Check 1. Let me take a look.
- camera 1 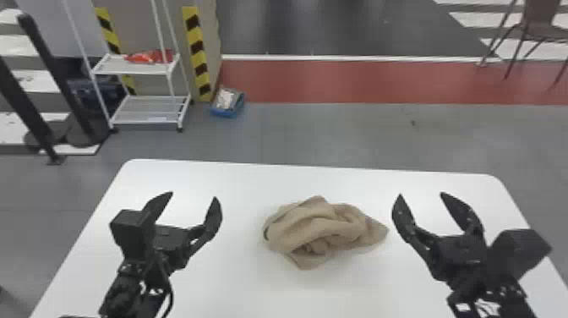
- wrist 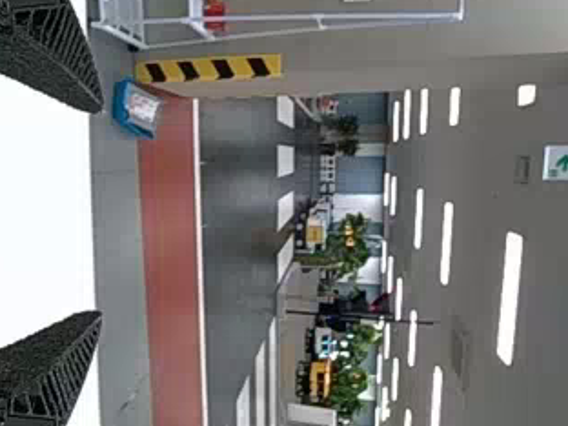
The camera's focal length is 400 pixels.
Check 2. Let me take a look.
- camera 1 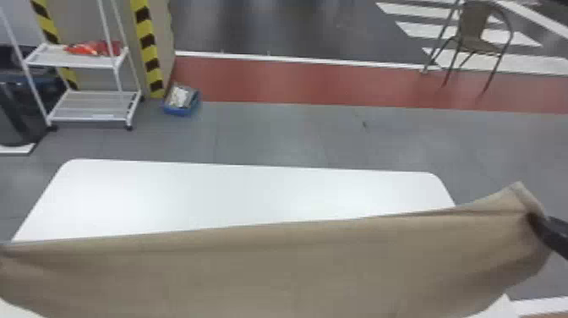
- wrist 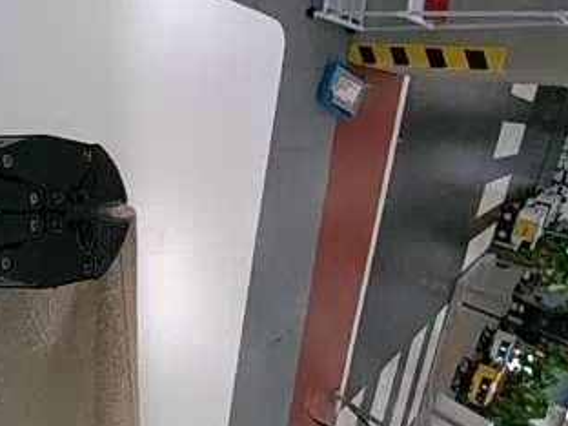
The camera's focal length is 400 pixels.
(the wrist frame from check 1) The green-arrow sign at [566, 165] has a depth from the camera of 2.66 m.
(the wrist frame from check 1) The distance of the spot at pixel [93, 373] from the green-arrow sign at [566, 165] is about 3.05 m.
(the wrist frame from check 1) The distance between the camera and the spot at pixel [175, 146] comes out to 2.66 m.
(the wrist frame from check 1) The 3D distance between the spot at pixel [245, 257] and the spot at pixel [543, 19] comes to 3.60 m.
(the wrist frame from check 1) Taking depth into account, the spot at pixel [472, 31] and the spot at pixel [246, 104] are 3.09 m apart.
